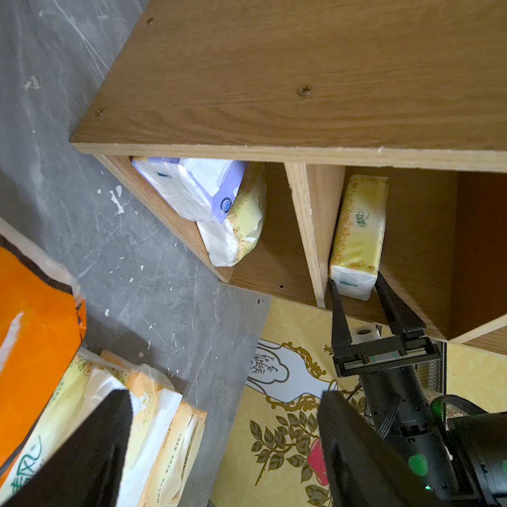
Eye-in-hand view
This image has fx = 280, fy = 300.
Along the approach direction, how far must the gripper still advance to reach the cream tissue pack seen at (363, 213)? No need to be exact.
10 in in the pointing direction.
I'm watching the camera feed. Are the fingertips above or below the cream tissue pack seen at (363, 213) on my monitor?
In the photo, the fingertips are below the cream tissue pack seen at (363, 213).
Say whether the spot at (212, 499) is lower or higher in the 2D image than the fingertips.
In the 2D image, the spot at (212, 499) appears lower than the fingertips.
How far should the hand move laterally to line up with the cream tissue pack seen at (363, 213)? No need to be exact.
It comes to 7 in right.
